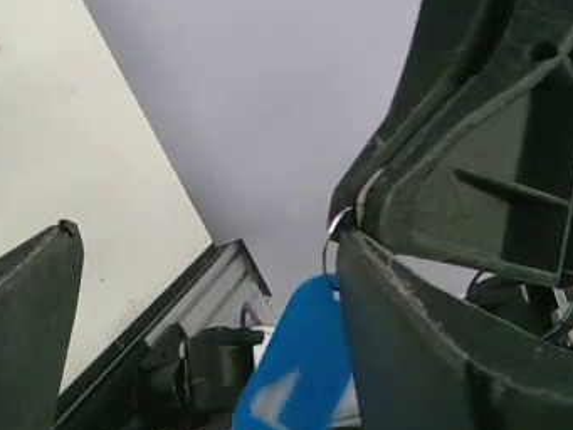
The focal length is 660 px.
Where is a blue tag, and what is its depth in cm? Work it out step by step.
Location: (293, 393)
Edges: (259, 365), (340, 397)
Span in pixels = sqrt((340 - 259)^2 + (397 - 365)^2) = 87 px
True span: about 2.0 cm
Depth = focal length * true span / span in pixels = 660 * 2.0 / 87 = 15.2 cm
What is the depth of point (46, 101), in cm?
70.6
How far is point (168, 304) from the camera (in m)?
0.748
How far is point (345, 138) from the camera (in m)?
0.814
